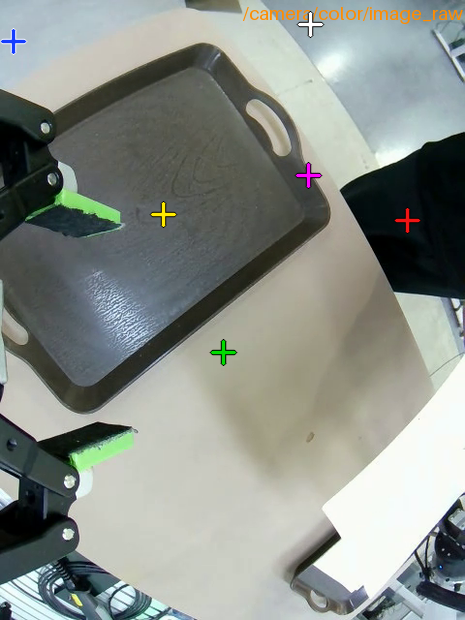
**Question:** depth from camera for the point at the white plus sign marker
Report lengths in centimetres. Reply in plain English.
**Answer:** 124.1 cm.

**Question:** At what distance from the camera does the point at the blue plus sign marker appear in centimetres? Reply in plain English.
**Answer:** 86.7 cm or so.

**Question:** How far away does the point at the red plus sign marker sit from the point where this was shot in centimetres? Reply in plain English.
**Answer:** The point at the red plus sign marker sits about 58.9 cm away.

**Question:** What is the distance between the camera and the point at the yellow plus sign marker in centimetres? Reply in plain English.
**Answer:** Its depth is about 37.3 cm.

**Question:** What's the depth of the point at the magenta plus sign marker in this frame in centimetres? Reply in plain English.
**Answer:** 42.5 cm, roughly.

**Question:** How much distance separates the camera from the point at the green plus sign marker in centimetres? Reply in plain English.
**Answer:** I'd estimate 43.1 cm.

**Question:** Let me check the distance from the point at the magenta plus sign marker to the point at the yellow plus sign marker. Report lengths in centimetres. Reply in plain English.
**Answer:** Estimated: 19.5 cm.

